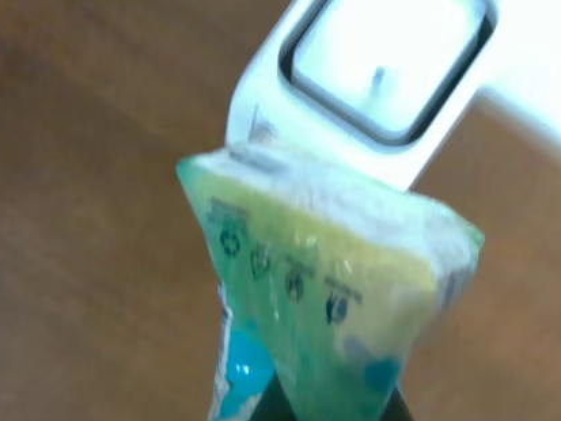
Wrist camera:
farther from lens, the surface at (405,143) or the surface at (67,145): The surface at (67,145)
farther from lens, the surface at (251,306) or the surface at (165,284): The surface at (165,284)
